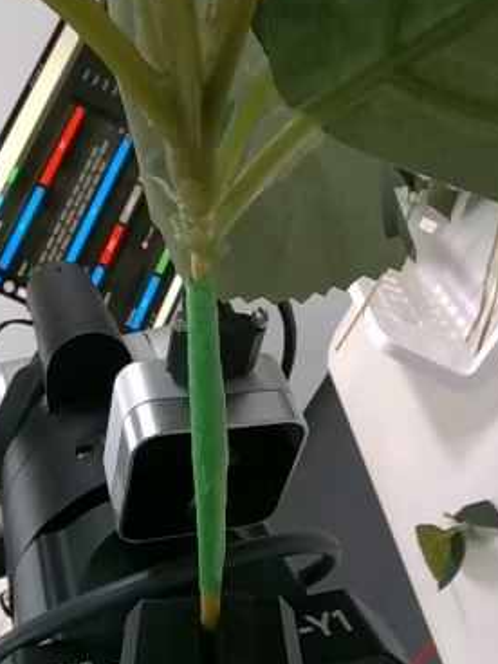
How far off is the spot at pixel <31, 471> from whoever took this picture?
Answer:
around 239 mm
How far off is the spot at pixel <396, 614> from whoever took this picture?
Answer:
around 1923 mm
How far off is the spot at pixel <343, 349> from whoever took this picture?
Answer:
around 1024 mm
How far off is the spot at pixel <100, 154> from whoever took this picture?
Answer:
around 1873 mm
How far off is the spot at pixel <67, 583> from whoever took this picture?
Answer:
around 194 mm
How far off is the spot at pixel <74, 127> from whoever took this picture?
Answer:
around 1850 mm
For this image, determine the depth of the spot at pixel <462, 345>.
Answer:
around 729 mm
